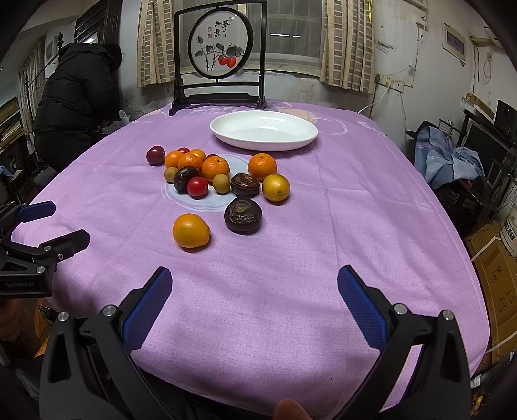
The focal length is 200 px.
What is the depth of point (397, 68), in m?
0.791
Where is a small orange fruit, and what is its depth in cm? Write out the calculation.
Location: (262, 165)
Edge pixels: (249, 173), (273, 158)
Size in pixels = √((273 − 249)² + (173 − 158)²) = 28 px
Real size ≈ 4.4 cm
Distance = focal length × real size / size in pixels = 200 × 4.4 / 28 = 31.4 cm
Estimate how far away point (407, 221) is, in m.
0.242
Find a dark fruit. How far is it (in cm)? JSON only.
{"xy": [243, 215], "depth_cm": 22.5}
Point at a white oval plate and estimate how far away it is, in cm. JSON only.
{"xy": [252, 130], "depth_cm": 48.3}
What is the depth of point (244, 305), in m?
0.158
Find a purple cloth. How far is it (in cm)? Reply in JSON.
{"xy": [254, 327], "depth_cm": 14.3}
